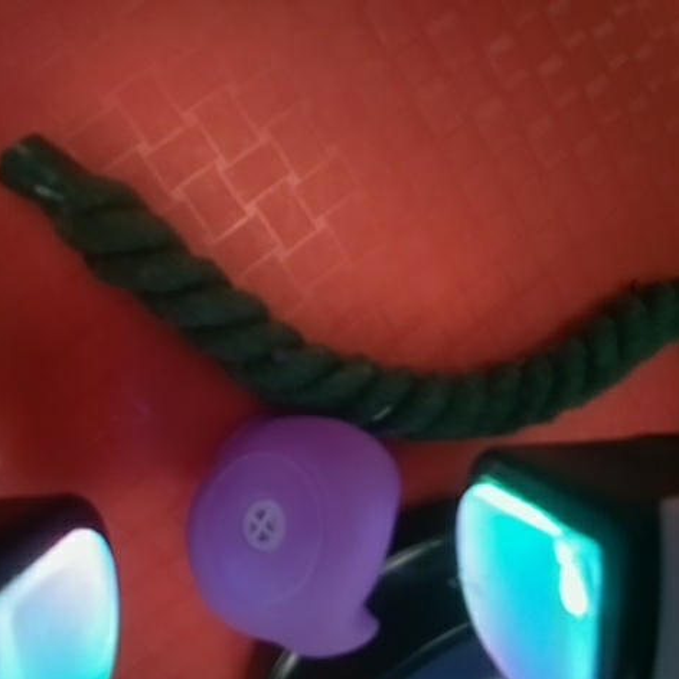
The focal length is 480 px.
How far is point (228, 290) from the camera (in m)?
0.068
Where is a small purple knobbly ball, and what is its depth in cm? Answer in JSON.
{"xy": [290, 538], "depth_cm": 6.2}
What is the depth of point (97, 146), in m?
0.068
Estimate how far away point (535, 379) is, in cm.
8.3
